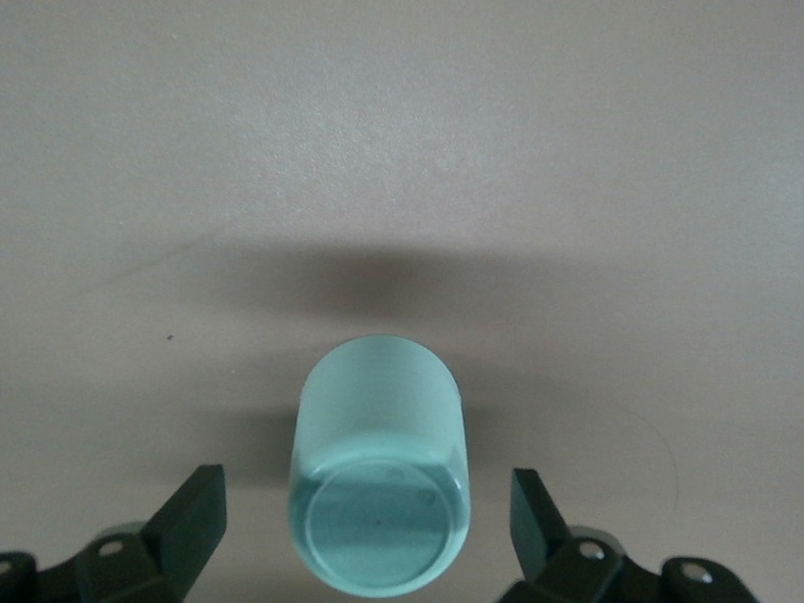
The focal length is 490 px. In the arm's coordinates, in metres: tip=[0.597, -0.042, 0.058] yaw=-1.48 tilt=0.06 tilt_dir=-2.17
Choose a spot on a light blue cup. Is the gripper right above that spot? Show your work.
Light blue cup: pixel (378, 509)
Spot straight below the gripper: (373, 480)
Error right in the image ≈ 0.001 m
Error up in the image ≈ 0.005 m, after correcting for the viewing angle (in raw pixels, the point is below the landing spot)
Image right, in the arm's axes = (cos(yaw), sin(yaw)) = (cos(-1.48), sin(-1.48)) = (0.091, -0.996)
Image up, in the arm's axes = (-sin(yaw), cos(yaw)) = (0.996, 0.091)
Move = error right × image right + error up × image up = 0.001 × (0.091, -0.996) + 0.005 × (0.996, 0.091) = (0.005, -0.001) m
Target = tip + move = (0.597, -0.042) + (0.005, -0.001) = (0.602, -0.043) m
Length of the move = √(0.005² + (-0.001)²) = 0.005 m
Lined up (within 0.02 m)? 0.005 < 0.02, so yes
